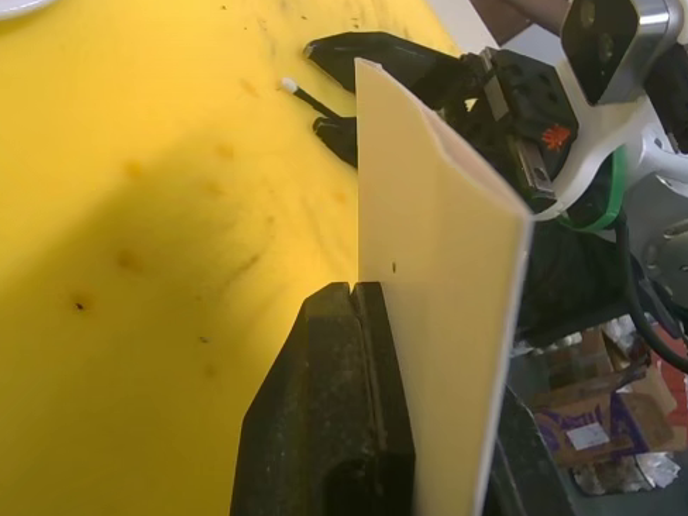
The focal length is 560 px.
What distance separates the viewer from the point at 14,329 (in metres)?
0.09

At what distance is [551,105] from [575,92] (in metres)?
0.01

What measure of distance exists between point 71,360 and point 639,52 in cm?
18.2

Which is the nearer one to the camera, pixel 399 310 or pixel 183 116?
pixel 399 310

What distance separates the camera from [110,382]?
10.1cm

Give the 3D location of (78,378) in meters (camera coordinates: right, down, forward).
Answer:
(-0.048, 0.022, 0.097)

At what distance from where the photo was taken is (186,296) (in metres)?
0.12

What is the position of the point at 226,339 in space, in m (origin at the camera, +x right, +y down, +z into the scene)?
(-0.027, 0.019, 0.127)

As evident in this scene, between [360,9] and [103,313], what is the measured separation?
231 millimetres

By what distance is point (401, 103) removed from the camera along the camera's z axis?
7.0 centimetres

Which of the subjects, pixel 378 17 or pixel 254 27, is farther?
pixel 378 17

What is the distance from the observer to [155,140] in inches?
5.35

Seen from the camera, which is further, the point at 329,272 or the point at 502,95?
the point at 502,95

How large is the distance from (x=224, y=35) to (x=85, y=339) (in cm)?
11.9

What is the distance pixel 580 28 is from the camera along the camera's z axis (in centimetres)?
20.2

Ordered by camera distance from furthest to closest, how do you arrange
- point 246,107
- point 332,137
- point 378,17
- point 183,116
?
point 378,17
point 332,137
point 246,107
point 183,116

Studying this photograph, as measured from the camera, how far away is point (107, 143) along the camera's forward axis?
124 millimetres

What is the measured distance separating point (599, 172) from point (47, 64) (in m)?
0.21

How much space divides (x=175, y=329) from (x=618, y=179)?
0.20 m

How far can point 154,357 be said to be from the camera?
111 millimetres

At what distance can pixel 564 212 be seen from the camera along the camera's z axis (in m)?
0.25

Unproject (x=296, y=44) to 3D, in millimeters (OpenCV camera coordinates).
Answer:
(-19, -83, 216)

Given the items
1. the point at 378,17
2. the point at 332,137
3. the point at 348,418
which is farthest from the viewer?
the point at 378,17
